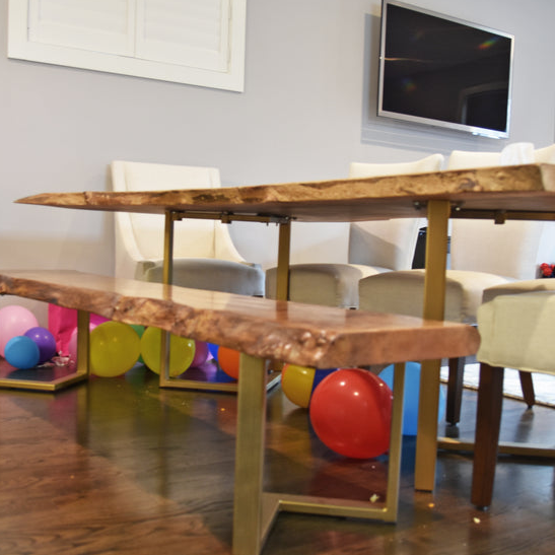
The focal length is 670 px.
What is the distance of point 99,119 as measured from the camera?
3.58 meters

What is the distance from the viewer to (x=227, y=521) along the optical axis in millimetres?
1312

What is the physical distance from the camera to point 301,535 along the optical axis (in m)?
1.26

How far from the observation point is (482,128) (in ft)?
15.6

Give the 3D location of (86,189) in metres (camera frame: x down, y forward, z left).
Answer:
(-0.46, 3.56, 1.00)

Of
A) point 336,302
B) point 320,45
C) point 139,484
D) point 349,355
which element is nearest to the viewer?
point 349,355

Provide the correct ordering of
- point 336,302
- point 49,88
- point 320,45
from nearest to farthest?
point 336,302 < point 49,88 < point 320,45

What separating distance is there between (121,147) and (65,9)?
0.71m

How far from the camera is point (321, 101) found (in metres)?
4.23

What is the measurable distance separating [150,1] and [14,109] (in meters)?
0.93

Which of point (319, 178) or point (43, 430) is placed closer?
point (43, 430)

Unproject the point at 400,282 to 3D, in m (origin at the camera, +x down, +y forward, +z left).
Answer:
(0.02, 2.11, -0.39)

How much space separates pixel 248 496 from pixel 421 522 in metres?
0.40

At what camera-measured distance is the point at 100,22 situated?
3.51m

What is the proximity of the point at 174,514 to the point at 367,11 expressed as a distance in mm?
3820

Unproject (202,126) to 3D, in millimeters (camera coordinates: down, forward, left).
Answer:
(-859, 3854, 426)

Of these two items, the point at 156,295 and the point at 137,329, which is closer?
the point at 156,295

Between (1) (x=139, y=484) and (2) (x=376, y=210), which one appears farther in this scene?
(2) (x=376, y=210)

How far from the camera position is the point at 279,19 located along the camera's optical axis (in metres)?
4.06

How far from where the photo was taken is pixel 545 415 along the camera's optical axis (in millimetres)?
2276

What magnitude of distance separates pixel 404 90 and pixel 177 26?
5.07ft

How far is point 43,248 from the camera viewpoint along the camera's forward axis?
349 centimetres

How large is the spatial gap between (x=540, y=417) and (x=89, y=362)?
5.48 feet
